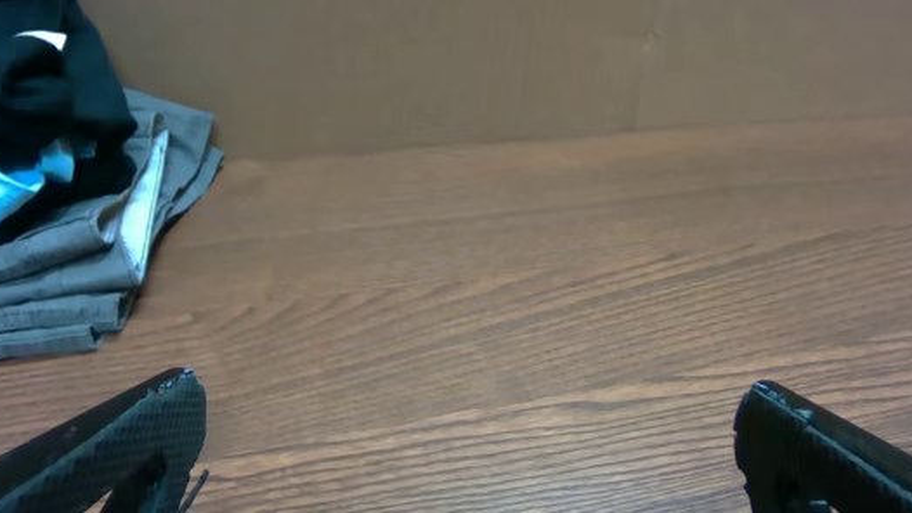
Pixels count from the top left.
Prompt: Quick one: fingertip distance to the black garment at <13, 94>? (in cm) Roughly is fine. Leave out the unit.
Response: 36

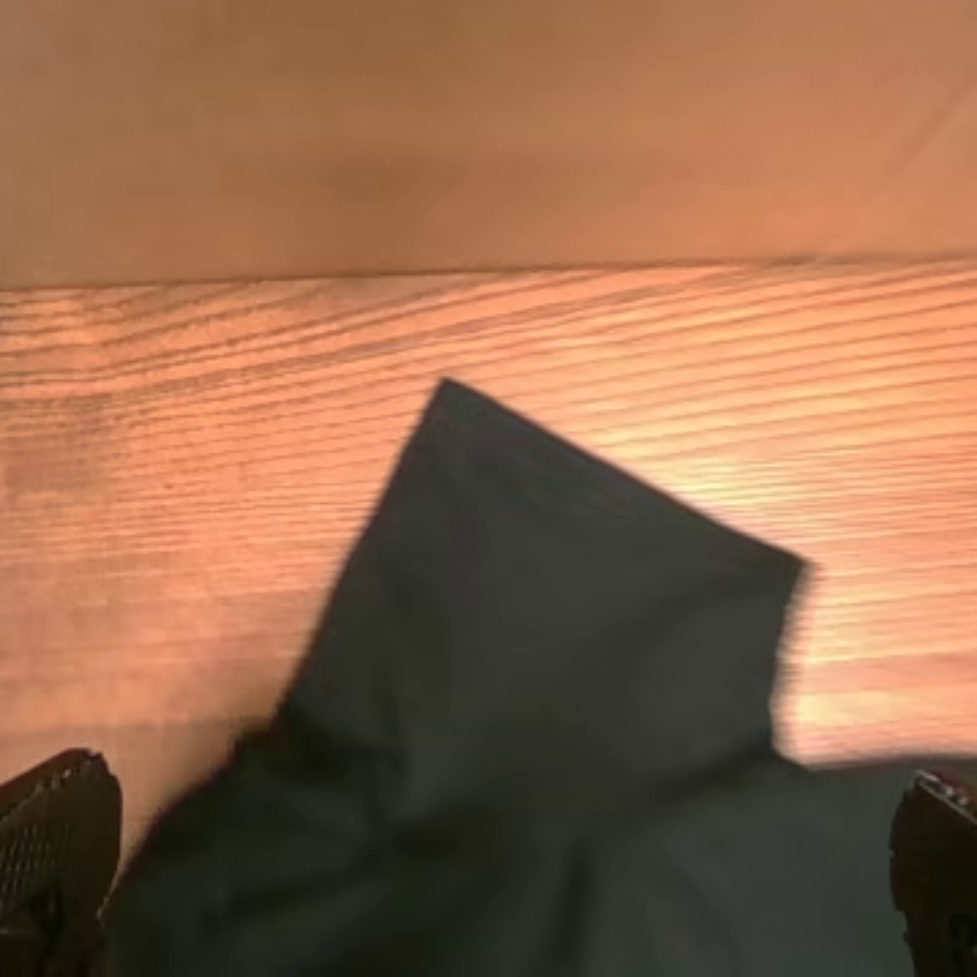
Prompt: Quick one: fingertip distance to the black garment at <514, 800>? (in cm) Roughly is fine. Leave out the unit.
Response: 22

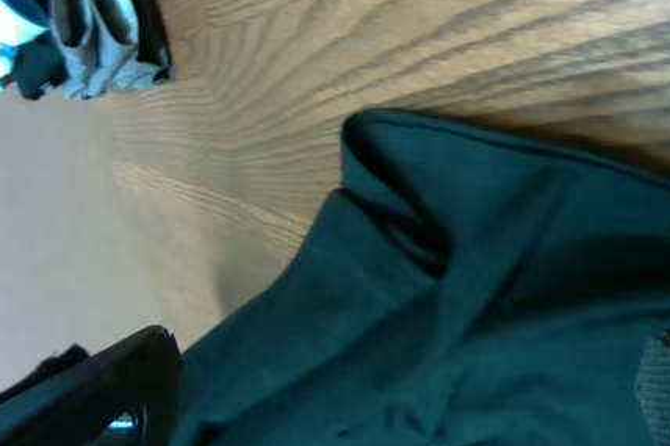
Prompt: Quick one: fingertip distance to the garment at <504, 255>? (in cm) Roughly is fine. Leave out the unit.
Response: 10

